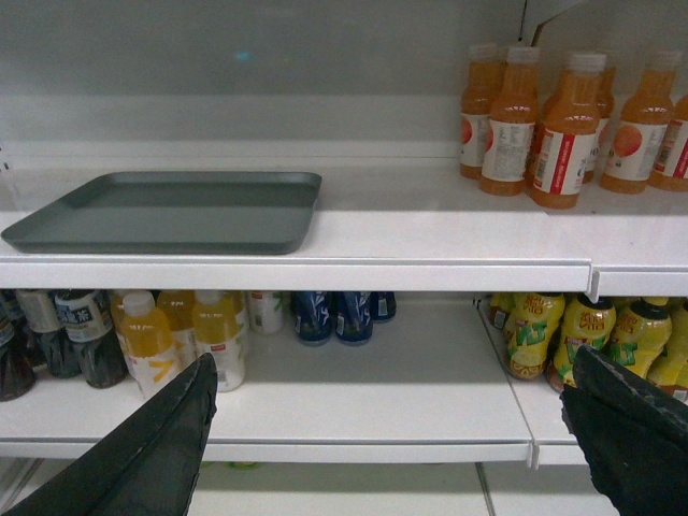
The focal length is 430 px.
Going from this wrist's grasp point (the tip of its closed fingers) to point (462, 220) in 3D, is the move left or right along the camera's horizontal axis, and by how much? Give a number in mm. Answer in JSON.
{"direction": "right", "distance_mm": 138}

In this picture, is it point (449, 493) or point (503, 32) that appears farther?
point (449, 493)

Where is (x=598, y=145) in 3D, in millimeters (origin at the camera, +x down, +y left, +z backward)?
(-182, -382, -656)

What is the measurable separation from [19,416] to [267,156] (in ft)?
1.851

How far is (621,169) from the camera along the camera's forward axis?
0.641m

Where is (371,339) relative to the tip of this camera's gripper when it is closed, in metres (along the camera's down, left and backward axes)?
(0.119, -0.031, -0.709)

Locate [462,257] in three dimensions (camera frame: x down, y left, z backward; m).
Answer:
(-0.007, -0.124, -0.473)

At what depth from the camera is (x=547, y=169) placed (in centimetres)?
58.4

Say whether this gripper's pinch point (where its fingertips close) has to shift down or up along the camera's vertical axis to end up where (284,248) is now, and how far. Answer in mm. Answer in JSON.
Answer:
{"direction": "up", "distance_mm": 39}

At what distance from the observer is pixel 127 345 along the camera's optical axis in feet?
2.040

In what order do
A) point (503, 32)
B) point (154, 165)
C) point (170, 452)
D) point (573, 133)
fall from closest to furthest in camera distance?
point (170, 452), point (573, 133), point (503, 32), point (154, 165)

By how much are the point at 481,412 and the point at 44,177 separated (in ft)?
2.658

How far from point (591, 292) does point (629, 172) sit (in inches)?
11.21

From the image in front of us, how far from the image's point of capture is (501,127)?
0.588 m

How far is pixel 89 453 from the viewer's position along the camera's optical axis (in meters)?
0.069

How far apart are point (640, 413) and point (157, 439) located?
86 mm

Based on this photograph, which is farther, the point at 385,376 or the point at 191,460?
the point at 385,376

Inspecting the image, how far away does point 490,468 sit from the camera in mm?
844

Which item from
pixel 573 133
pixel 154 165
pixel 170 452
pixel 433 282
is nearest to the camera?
pixel 170 452

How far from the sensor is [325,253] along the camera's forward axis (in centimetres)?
47.8

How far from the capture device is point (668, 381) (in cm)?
63.1

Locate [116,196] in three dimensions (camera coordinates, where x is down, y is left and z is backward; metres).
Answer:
(-0.099, 0.341, -0.626)

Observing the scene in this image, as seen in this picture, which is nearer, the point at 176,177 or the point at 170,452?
the point at 170,452

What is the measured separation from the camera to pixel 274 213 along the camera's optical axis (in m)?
0.565

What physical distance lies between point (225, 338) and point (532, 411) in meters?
0.484

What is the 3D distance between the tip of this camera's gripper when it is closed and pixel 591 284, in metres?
0.446

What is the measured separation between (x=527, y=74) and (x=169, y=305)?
605 mm
